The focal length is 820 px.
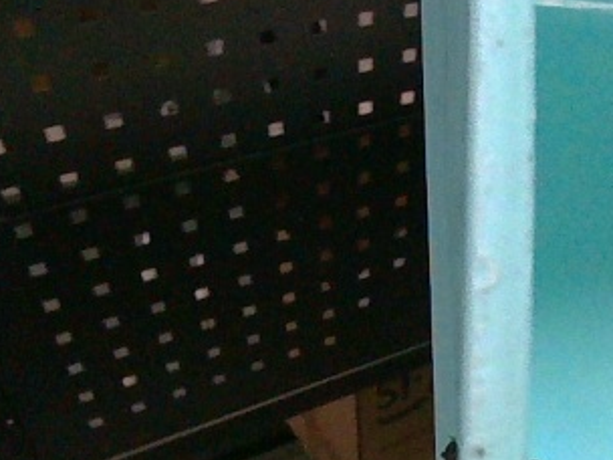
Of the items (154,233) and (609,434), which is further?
(154,233)

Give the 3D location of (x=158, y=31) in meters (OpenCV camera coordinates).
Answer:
(-0.089, -0.122, 0.540)

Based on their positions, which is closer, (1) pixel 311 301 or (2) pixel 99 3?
(2) pixel 99 3

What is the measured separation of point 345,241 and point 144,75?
0.23 meters

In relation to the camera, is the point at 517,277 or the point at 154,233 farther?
the point at 154,233

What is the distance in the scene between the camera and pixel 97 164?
57.9cm

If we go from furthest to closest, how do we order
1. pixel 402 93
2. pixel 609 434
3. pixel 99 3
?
pixel 402 93, pixel 99 3, pixel 609 434

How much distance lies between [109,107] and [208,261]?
15.5 cm

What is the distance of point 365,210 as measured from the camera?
69.7 centimetres

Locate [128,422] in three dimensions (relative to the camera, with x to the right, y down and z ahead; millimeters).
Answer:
(-154, 170, 734)

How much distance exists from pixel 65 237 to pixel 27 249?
0.085ft

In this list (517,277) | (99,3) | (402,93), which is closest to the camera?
(517,277)

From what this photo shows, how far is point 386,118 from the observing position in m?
0.64

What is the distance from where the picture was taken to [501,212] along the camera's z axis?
0.06m

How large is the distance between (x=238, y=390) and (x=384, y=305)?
156mm

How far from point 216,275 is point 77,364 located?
130mm

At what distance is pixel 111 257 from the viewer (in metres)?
0.63

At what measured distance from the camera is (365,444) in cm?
98.1

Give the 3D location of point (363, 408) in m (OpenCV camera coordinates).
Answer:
(0.067, 0.209, 0.948)

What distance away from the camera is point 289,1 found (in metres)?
0.56

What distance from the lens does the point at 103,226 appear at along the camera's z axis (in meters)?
0.61

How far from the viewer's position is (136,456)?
2.502 ft
